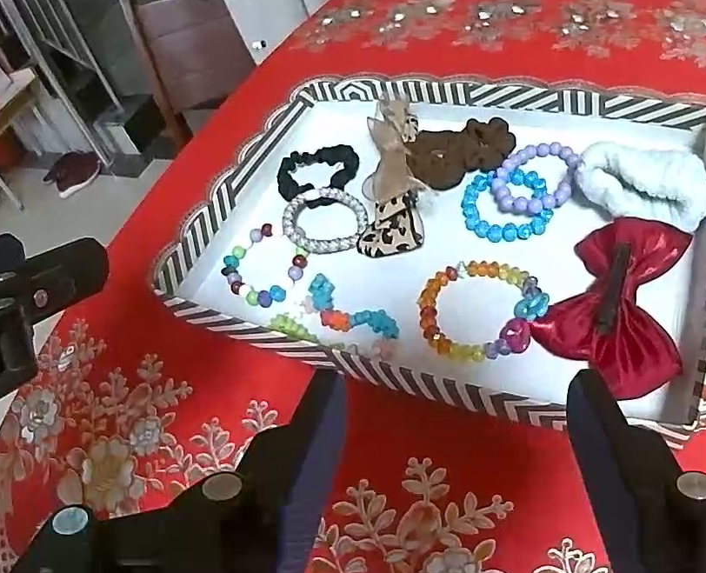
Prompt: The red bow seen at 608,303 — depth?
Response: 250mm

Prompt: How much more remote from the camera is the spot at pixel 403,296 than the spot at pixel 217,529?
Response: 245mm

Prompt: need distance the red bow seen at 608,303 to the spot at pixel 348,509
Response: 168mm

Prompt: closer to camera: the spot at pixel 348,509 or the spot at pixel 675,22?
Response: the spot at pixel 348,509

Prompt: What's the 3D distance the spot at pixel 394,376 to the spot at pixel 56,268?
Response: 166mm

